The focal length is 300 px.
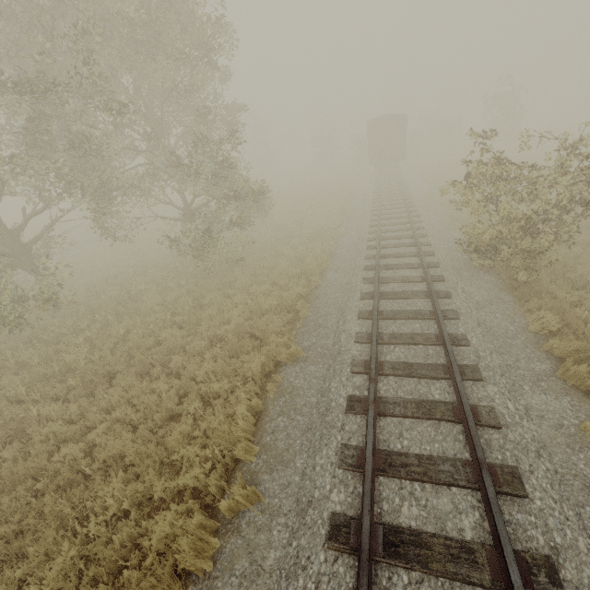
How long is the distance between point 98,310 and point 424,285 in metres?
12.5

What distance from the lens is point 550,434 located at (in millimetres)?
4684

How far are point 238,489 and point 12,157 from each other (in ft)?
36.9

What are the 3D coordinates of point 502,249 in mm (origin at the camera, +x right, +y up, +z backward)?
(5814, 1276, -8250)

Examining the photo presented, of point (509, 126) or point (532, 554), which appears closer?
point (532, 554)

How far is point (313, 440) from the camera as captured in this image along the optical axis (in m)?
5.23

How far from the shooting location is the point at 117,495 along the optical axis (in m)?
5.25

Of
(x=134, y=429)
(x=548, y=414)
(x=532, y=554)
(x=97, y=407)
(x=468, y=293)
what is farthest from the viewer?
(x=468, y=293)

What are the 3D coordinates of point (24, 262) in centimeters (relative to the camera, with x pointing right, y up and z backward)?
(-1081, 131, -1179)

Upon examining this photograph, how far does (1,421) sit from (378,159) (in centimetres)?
2980

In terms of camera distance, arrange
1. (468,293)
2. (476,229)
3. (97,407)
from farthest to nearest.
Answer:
(476,229) → (468,293) → (97,407)

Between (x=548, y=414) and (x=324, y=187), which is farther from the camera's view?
(x=324, y=187)

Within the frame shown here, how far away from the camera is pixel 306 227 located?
18344mm

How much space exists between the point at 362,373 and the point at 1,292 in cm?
1044

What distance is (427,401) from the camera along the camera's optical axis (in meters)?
5.35

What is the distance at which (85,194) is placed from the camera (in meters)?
10.7

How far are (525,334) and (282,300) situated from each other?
263 inches

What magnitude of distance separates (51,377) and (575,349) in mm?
13216

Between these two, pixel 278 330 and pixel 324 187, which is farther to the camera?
pixel 324 187

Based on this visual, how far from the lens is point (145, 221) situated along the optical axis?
29.3m

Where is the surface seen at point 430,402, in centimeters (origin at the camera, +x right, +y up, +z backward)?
(245, -194, -532)

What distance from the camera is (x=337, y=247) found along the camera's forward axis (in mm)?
13914

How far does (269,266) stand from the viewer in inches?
547
